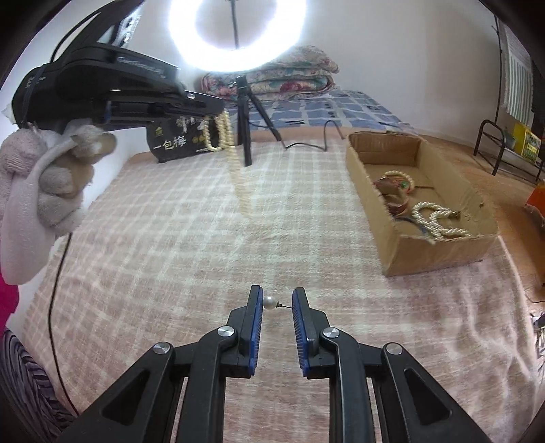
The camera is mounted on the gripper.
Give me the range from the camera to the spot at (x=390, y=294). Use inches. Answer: 7.4 inches
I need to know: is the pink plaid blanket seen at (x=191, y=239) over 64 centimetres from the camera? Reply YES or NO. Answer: NO
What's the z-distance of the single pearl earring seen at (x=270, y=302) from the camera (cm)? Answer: 11.9 centimetres
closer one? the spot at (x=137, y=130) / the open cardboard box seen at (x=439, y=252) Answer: The open cardboard box seen at (x=439, y=252)
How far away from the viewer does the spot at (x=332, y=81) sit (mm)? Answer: 862 millimetres
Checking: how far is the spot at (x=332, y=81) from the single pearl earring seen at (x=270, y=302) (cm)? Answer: 118.7 centimetres
